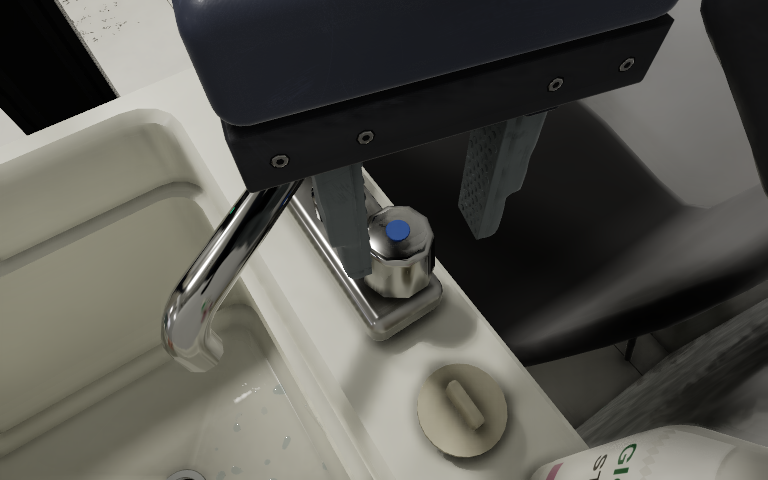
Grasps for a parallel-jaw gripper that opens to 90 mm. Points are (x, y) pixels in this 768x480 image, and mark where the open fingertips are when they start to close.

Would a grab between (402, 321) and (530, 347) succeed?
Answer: No

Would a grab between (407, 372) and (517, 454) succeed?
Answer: Yes

